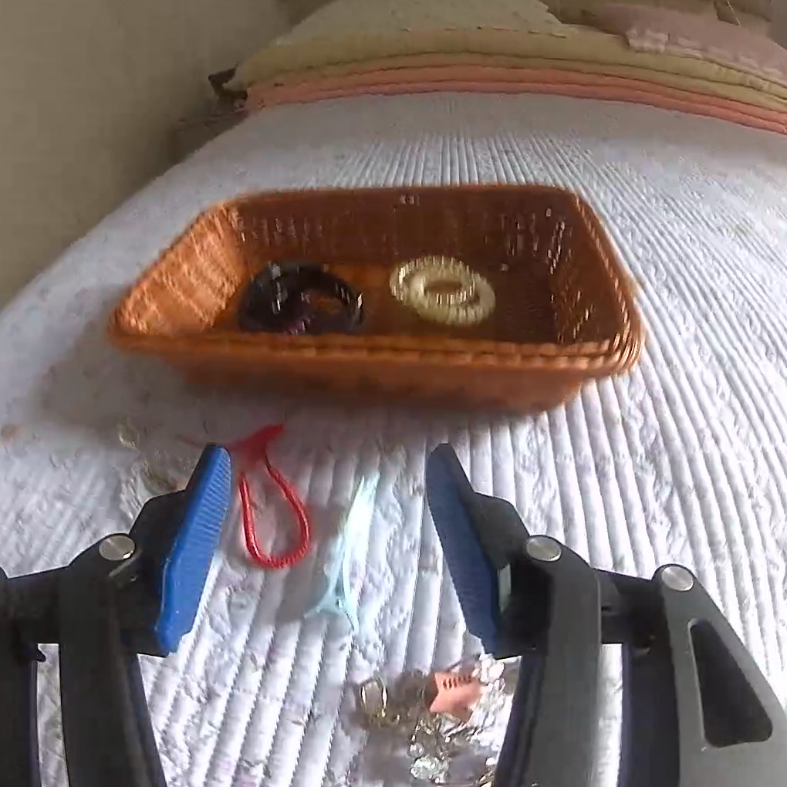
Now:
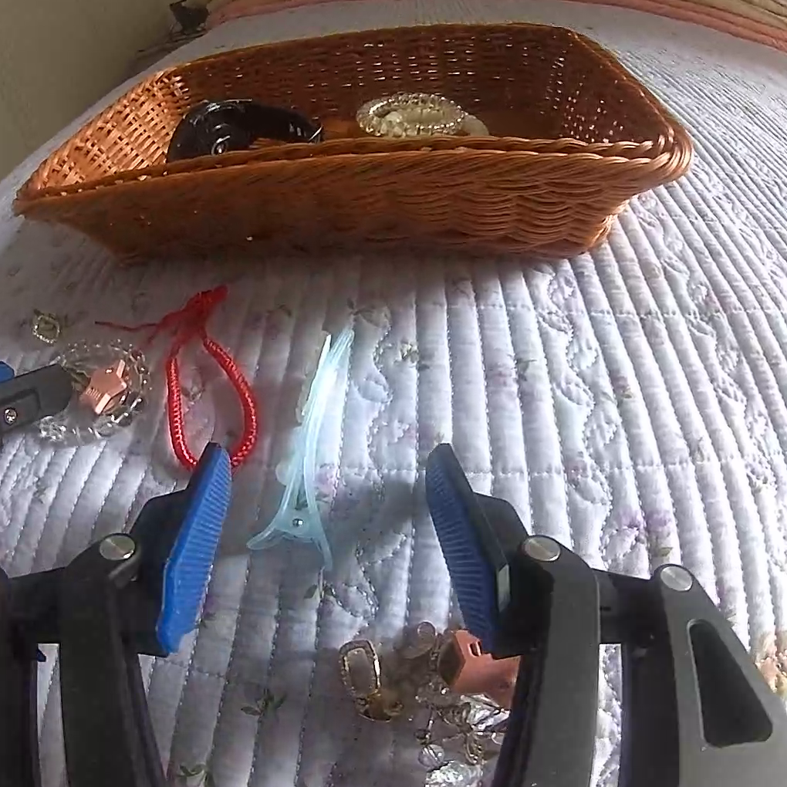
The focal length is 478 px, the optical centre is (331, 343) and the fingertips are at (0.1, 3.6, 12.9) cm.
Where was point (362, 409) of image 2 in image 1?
[382, 527]
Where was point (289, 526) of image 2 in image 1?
[331, 605]
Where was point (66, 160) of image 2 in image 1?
[146, 292]
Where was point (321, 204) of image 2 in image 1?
[362, 378]
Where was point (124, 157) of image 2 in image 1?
[192, 289]
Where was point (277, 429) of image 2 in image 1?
[323, 538]
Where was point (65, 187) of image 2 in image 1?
[152, 329]
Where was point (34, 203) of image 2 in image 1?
[126, 343]
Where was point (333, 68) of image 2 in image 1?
[372, 220]
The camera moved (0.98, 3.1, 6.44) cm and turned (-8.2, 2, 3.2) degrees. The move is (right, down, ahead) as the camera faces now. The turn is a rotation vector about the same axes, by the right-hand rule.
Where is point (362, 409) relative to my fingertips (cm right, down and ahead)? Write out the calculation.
In image 1: (382, 527)
Lens distortion: too large to triangulate
Depth by eye ~ 14.7 cm
Right of the camera = (x - centre x) * depth / focal length = (362 - 331) * 14.7 / 478 = 1.0 cm
Down from the camera = (y - centre y) * depth / focal length = (409 - 343) * 14.7 / 478 = 2.0 cm
Offset = (right, down, depth) - fingertips = (1.0, 2.0, 14.7) - (0.1, 3.6, 12.9) = (0.9, -1.6, 1.8) cm
Between the fingers? no
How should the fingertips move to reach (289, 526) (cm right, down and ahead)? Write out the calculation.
In image 1: (331, 605)
Lens distortion: too large to triangulate
Depth by eye ~ 12.5 cm
Right of the camera ~ -1.2 cm
Down from the camera ~ 5.1 cm
Offset = (right, down, depth) - fingertips = (-1.2, 5.1, 12.5) - (0.1, 3.6, 12.9) = (-1.3, 1.5, -0.4) cm
Between the fingers? maybe
